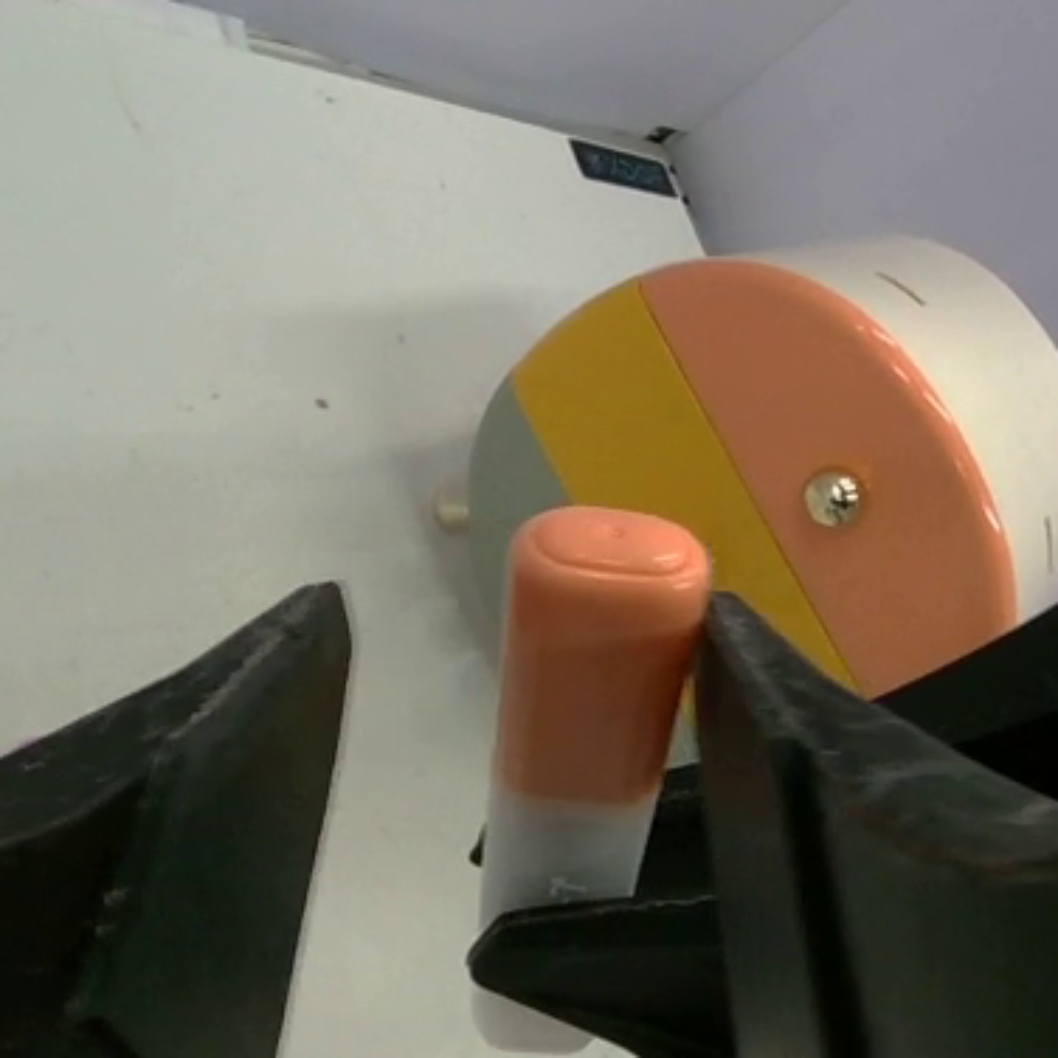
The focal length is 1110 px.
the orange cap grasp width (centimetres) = 2
